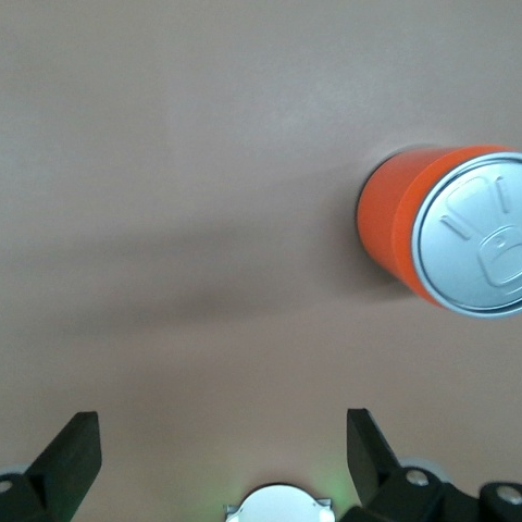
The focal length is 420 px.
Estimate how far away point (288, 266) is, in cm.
62.5
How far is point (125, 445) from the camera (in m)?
0.704
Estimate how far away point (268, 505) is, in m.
0.696
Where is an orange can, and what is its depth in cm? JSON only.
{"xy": [474, 225], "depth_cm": 40.7}
